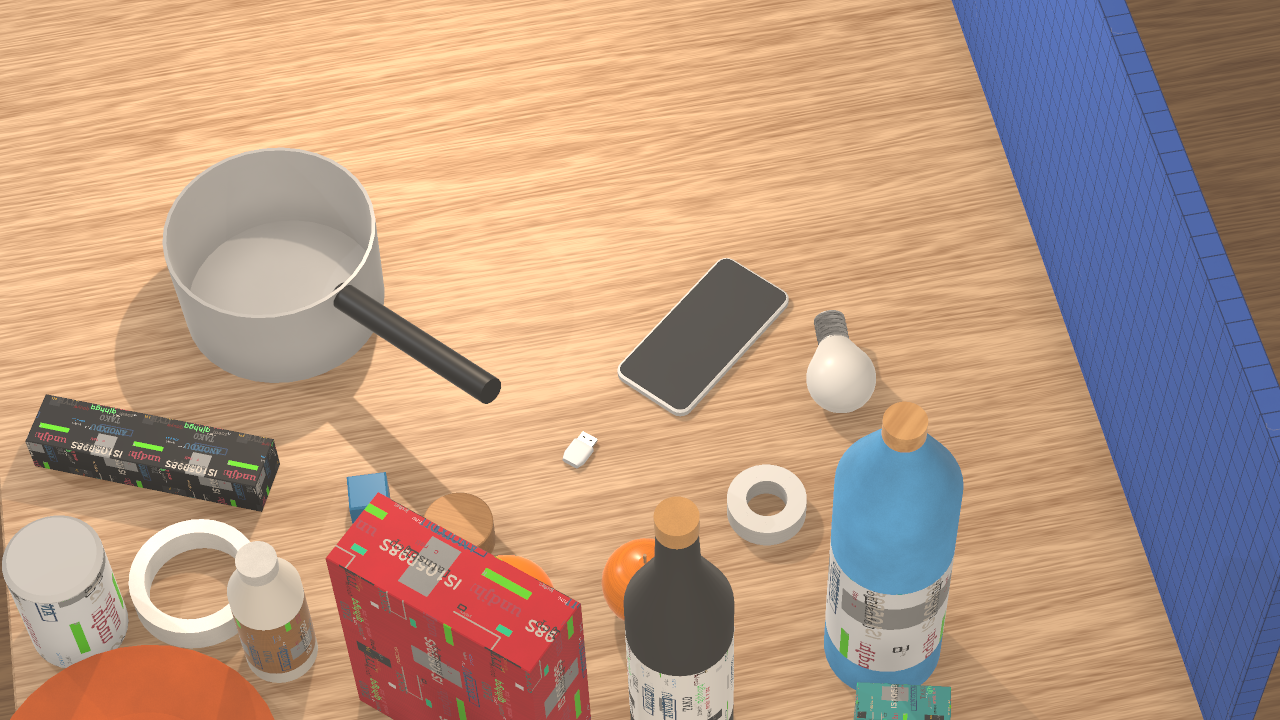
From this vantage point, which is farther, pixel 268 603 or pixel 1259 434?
pixel 268 603

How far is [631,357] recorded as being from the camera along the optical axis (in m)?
2.179

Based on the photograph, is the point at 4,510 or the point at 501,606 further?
the point at 4,510

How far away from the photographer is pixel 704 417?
2154 mm

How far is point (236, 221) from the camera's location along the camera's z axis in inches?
88.64

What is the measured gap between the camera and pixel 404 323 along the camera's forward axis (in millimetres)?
2083

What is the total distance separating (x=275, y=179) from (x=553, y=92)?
0.269 m

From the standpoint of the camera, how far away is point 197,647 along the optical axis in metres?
2.048

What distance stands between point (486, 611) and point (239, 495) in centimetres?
35.8

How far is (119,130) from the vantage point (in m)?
2.336

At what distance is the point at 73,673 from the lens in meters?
2.014

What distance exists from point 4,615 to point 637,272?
123.4 cm

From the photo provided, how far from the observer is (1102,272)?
2055mm

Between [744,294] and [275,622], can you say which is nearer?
[275,622]

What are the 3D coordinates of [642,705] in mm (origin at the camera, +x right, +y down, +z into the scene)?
(2, 246, 1919)

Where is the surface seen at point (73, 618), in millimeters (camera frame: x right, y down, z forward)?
(-415, 189, 1977)

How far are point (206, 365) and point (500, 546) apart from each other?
0.300 m
